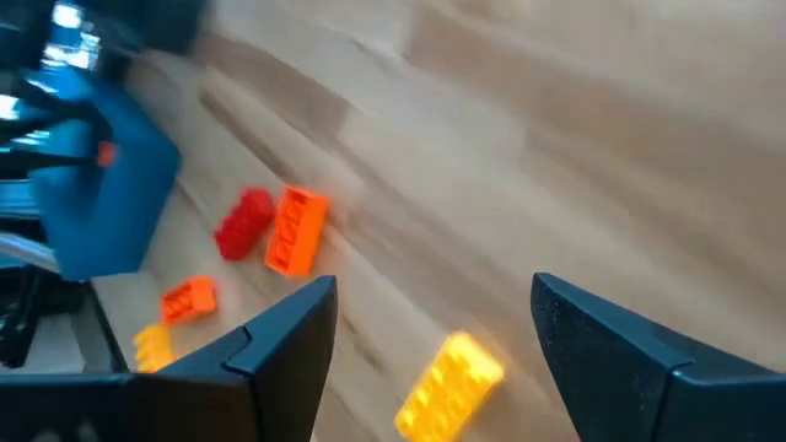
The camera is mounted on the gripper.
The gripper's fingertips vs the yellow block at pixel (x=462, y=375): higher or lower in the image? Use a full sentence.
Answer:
In the image, the gripper's fingertips appear higher than the yellow block at pixel (x=462, y=375).
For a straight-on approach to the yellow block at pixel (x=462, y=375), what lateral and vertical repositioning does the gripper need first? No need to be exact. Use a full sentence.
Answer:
Along its own axes, the gripper should go toward the yellow block at pixel (x=462, y=375) by 23 millimeters to the right and 98 millimeters down.
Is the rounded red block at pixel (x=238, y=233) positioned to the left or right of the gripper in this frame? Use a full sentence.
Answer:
Aligning the TCP with the rounded red block at pixel (x=238, y=233) requires a shift to the left.
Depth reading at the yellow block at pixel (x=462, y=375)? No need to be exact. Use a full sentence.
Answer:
The yellow block at pixel (x=462, y=375) is at a depth of 215 millimeters.
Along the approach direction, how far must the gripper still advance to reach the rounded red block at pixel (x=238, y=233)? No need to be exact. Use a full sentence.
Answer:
Only counting the approach direction, the rounded red block at pixel (x=238, y=233) is forward of the fingertip plane by 214 millimeters.
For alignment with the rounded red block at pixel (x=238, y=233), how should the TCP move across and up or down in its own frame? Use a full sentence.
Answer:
The in-plane displacement from the gripper axis to the rounded red block at pixel (x=238, y=233) amounts to 148 millimeters to the left and 72 millimeters down.
